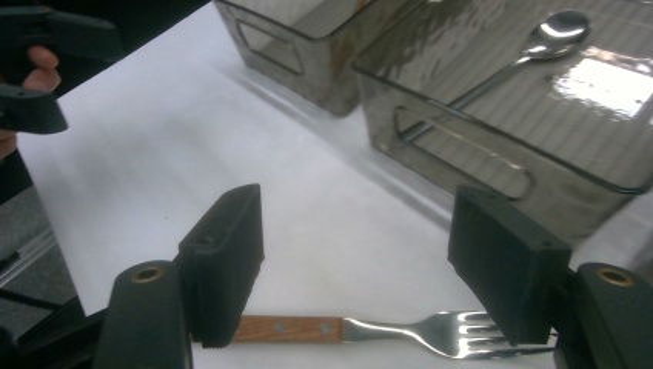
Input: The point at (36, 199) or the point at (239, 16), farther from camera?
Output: the point at (36, 199)
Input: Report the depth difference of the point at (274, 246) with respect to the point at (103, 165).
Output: -0.085 m
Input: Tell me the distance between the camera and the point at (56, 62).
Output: 0.227 m
